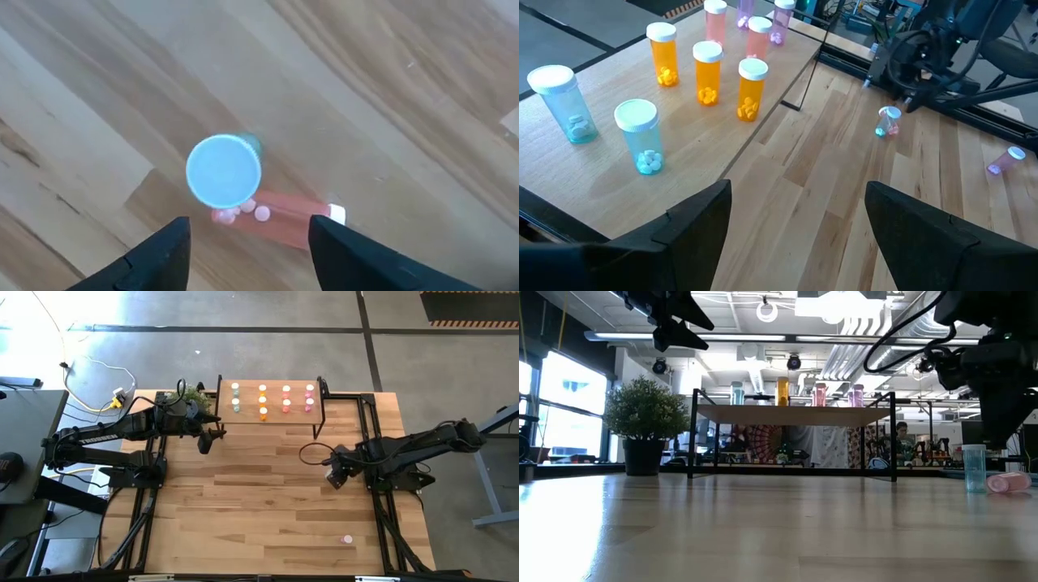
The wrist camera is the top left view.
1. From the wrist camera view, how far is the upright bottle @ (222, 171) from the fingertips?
Estimated at 2.2 cm.
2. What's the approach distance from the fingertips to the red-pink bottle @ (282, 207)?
6.0 cm along the approach axis.
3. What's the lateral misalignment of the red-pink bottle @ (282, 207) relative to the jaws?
Probably 2.1 cm right.
